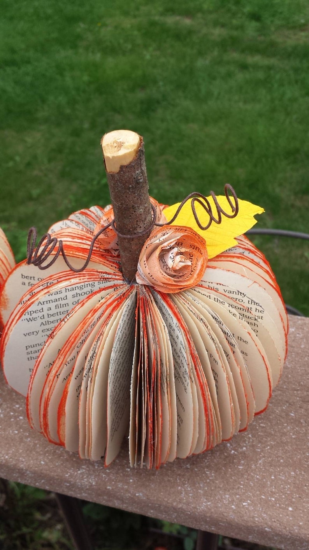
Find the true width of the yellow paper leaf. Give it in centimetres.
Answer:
About 3.4 cm, judging by the image.
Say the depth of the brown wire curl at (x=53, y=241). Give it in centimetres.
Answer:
The brown wire curl at (x=53, y=241) sits about 38.2 cm away.
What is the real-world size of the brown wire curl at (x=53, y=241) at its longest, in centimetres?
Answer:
Approximately 11.2 cm.
